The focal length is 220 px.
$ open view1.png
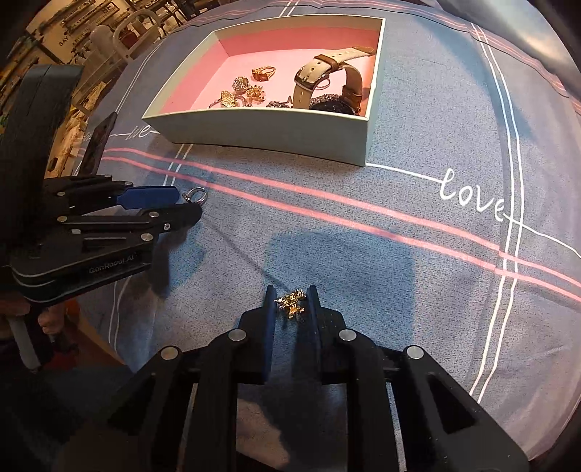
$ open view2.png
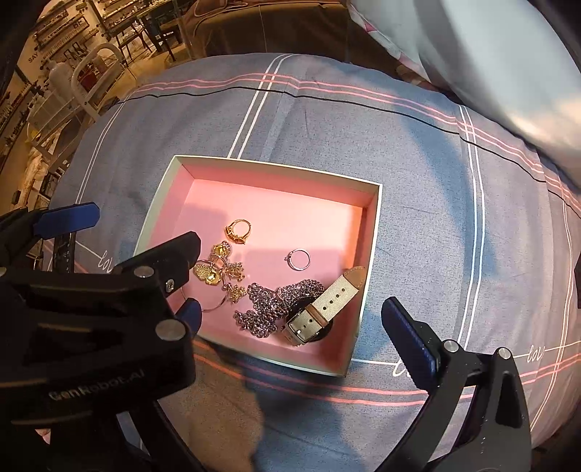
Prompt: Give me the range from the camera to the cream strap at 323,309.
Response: 13 cm or so.

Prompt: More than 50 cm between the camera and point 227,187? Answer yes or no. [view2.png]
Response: No

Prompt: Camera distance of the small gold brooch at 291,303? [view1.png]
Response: 13 cm from the camera.

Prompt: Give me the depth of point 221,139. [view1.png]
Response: Approximately 17 cm.

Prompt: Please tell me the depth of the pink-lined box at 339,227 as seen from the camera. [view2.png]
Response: Looks like 21 cm.

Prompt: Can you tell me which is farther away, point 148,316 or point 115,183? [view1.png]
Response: Point 148,316.

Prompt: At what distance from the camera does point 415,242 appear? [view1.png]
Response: That's 12 cm.

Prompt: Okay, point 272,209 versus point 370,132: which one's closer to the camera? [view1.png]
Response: Point 370,132 sits closer.

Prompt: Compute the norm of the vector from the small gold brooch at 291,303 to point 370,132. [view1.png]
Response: Approximately 11 cm.

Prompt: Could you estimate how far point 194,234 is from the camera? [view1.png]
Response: I'd say 16 cm.

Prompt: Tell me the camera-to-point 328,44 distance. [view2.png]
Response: Approximately 67 cm.

